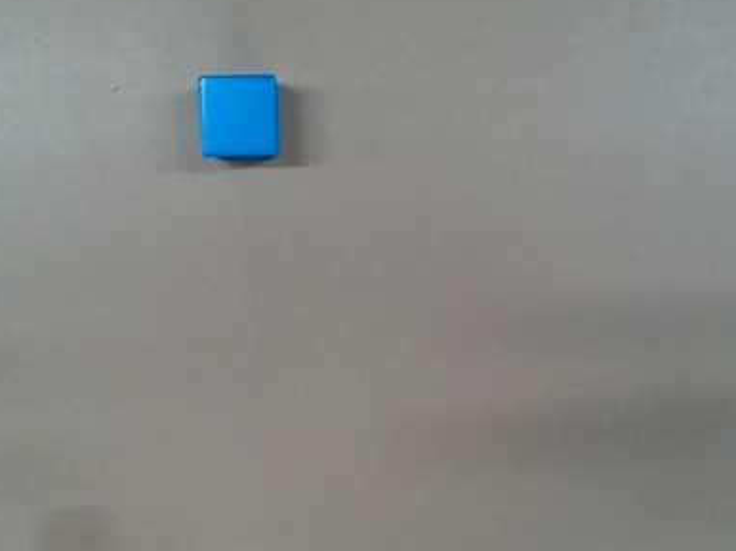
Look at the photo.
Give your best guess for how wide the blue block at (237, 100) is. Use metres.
0.048

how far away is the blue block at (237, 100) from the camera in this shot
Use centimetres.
46.3

